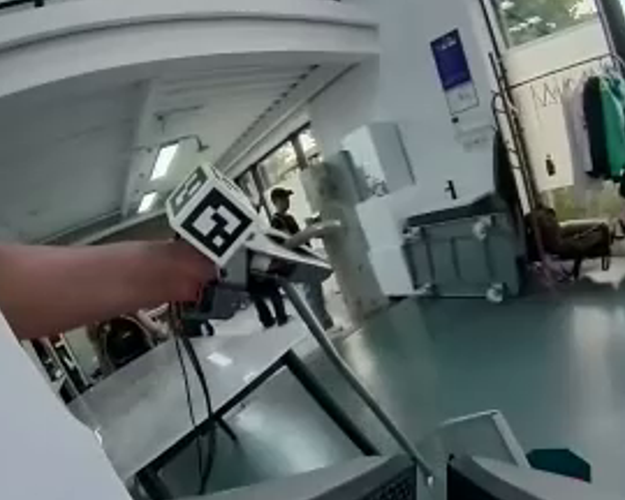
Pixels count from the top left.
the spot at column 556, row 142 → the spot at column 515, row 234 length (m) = 0.78
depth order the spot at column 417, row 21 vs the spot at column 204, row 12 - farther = spot at column 417, row 21
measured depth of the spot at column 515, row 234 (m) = 2.21
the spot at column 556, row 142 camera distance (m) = 2.10
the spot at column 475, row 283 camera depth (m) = 2.51
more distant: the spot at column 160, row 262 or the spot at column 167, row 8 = spot at column 167, row 8
